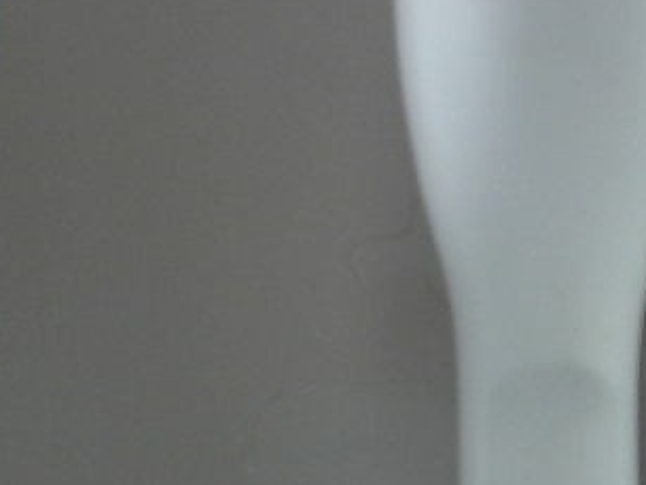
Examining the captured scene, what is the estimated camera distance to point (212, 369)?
0.351 metres

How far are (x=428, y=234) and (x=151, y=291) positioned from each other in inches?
4.04

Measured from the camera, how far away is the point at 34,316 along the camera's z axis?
0.374 meters

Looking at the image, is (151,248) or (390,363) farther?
(151,248)

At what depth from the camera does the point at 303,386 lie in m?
0.340

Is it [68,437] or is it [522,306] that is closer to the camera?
[522,306]

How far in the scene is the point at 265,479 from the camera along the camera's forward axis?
0.350m

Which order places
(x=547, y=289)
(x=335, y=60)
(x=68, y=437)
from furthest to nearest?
1. (x=68, y=437)
2. (x=335, y=60)
3. (x=547, y=289)

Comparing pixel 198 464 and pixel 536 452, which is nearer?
pixel 536 452

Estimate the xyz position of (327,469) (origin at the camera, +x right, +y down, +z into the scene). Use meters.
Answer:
(0.002, 0.076, 0.341)

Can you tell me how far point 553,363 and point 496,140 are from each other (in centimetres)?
3.4

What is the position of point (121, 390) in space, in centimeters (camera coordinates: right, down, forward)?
(-7.0, 5.2, 36.5)

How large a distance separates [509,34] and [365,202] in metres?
0.186

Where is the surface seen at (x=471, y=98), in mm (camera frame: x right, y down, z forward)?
(22, -21, 141)

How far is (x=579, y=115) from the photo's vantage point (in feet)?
0.453

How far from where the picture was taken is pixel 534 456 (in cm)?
14.4

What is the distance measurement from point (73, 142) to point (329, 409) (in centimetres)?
13.0

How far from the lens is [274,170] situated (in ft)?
1.090

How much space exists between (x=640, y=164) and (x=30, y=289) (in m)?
0.277

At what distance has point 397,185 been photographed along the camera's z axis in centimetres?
31.8

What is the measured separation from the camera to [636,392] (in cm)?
29.8

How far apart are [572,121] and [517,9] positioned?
1.8cm

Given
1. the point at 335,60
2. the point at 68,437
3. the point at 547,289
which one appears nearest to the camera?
the point at 547,289
